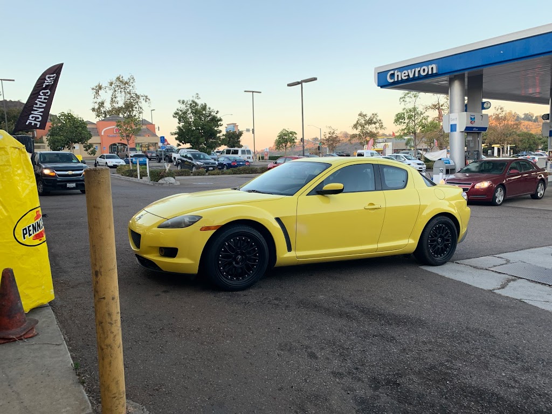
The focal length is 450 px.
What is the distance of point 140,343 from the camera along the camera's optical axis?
3.66 m

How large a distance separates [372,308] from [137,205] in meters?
9.90

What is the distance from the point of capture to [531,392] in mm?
3045

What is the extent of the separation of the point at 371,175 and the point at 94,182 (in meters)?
4.24

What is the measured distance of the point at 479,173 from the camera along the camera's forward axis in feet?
45.8

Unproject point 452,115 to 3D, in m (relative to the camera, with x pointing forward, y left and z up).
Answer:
(19.08, -7.43, 3.88)

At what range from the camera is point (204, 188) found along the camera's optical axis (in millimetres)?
20438

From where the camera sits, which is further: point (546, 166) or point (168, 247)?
point (546, 166)

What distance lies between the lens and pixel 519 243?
7.96 meters

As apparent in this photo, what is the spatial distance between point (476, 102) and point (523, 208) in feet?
28.4

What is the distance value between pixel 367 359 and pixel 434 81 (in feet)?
65.7

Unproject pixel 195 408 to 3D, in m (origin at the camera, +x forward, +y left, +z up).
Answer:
(2.79, 0.49, -1.24)

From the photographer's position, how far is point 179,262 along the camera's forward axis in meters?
4.73

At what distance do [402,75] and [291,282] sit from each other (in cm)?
1685

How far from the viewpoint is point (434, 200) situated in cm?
622

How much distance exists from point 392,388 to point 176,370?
1.52 metres

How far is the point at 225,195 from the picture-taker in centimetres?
554

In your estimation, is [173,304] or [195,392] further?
[173,304]

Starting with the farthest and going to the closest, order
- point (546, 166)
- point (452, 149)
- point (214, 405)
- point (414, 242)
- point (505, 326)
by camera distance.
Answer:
point (546, 166)
point (452, 149)
point (414, 242)
point (505, 326)
point (214, 405)

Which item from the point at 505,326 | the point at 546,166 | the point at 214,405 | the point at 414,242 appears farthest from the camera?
the point at 546,166

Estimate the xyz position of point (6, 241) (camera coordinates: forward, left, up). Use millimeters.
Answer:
(3904, 2327, -296)

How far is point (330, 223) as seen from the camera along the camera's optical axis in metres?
5.42

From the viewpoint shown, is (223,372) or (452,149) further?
(452,149)
